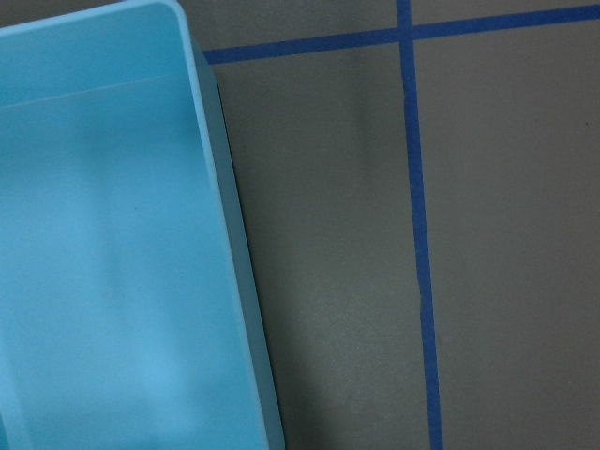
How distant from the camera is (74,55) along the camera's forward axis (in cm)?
25.8

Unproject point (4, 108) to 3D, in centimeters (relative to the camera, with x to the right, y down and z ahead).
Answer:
(-22.1, -8.6, 32.2)

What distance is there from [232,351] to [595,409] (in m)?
0.290

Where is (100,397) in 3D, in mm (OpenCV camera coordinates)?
(-159, 139, 344)

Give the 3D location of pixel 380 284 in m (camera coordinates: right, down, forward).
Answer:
(0.061, 0.047, 0.332)

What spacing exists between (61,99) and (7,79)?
47mm

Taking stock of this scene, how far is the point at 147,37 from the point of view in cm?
25.0

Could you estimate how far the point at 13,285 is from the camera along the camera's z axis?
1.102 ft

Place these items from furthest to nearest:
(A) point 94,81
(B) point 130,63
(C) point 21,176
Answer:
(C) point 21,176, (A) point 94,81, (B) point 130,63

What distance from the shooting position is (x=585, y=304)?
0.330 metres

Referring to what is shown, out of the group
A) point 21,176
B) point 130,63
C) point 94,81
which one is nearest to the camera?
point 130,63

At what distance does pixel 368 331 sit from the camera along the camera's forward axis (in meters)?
0.337

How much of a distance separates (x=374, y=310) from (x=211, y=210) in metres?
0.147

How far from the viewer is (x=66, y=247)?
33.2 centimetres

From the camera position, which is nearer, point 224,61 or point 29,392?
point 224,61

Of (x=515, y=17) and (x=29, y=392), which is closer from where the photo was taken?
(x=515, y=17)

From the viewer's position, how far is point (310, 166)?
32.3 centimetres

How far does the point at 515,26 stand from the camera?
1.013ft

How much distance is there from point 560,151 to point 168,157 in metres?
0.290

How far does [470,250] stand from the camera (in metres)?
0.328

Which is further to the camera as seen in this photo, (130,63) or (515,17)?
(515,17)

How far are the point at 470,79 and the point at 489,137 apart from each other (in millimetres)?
45

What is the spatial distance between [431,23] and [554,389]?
0.295m
